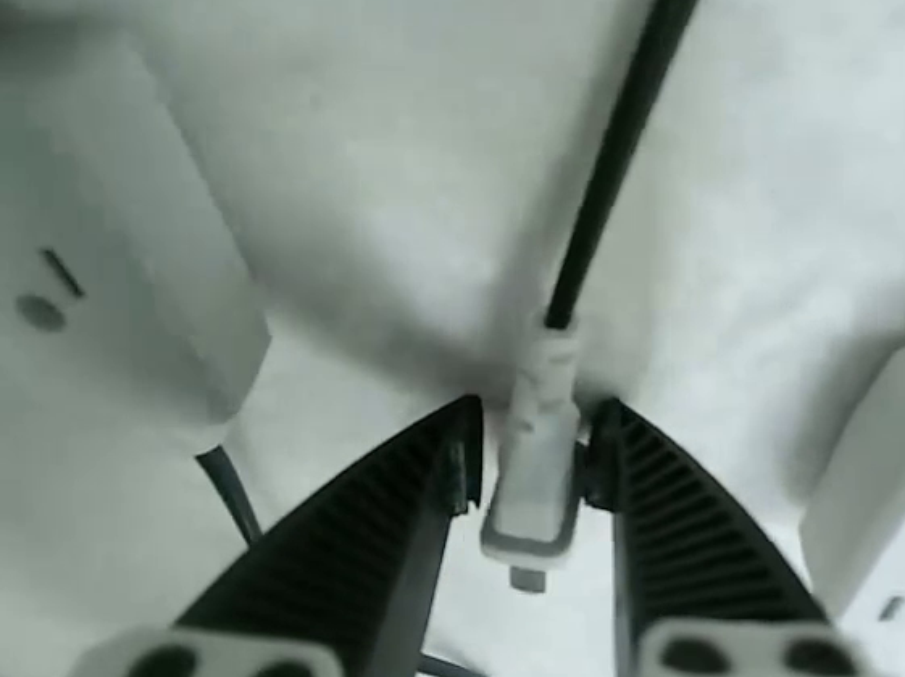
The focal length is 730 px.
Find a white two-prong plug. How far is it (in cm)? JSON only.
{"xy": [533, 513], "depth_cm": 11.3}
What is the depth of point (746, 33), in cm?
7.8
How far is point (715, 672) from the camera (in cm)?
7.0
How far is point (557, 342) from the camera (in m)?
0.105
